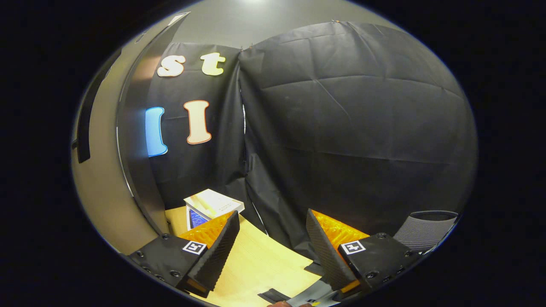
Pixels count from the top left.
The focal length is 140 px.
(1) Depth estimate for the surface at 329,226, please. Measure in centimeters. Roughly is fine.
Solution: Roughly 10 cm from the viewpoint.
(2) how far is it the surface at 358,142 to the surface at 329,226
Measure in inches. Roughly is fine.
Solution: Straight line: 19 in.
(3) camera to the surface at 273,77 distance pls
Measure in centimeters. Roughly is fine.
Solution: I'd estimate 61 cm.
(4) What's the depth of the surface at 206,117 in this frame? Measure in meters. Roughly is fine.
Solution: About 0.72 m from the camera.
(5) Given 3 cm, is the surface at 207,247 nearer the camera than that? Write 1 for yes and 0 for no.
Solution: 0
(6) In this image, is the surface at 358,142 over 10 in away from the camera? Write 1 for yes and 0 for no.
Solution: 1
